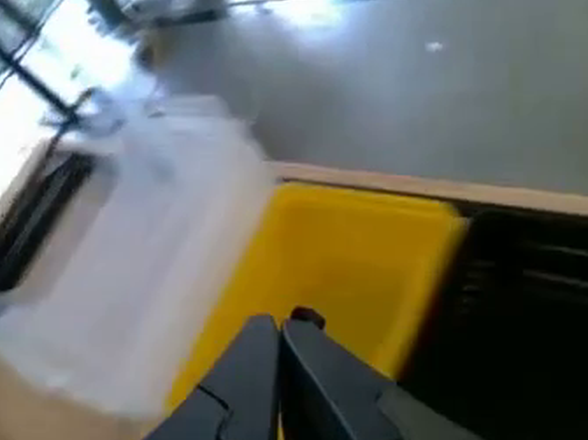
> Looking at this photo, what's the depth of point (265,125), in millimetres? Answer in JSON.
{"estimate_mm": 2061}
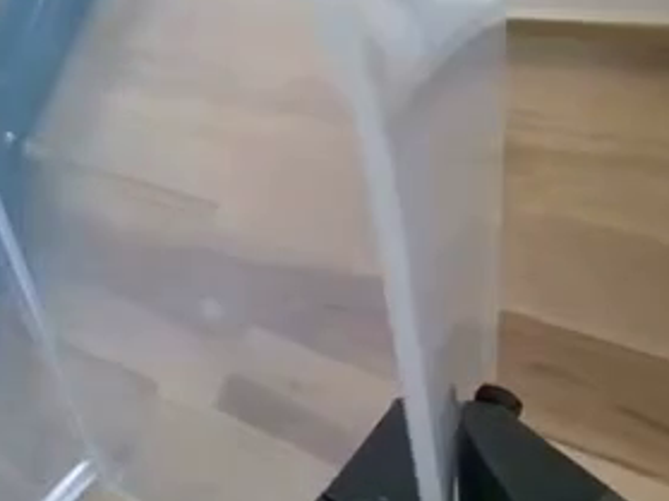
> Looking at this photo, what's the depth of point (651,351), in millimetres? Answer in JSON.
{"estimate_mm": 285}
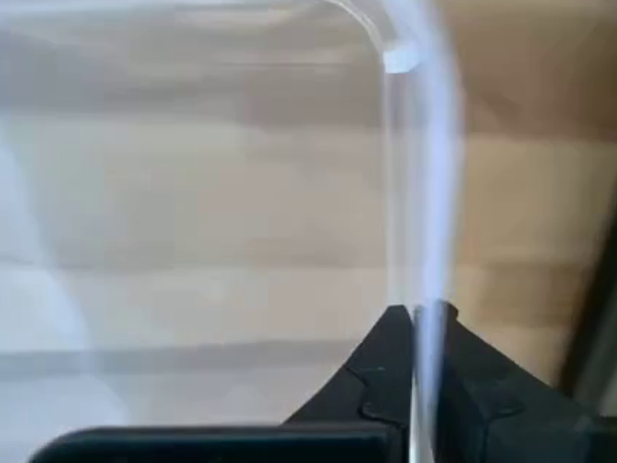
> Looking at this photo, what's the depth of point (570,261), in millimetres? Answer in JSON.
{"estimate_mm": 206}
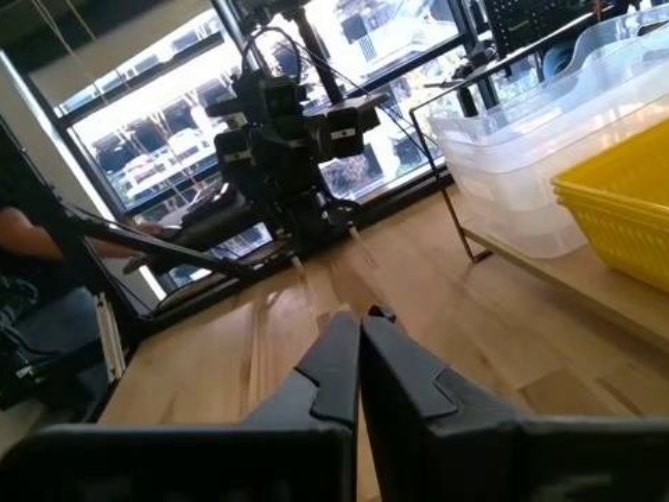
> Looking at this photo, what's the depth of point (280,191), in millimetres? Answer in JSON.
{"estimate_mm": 730}
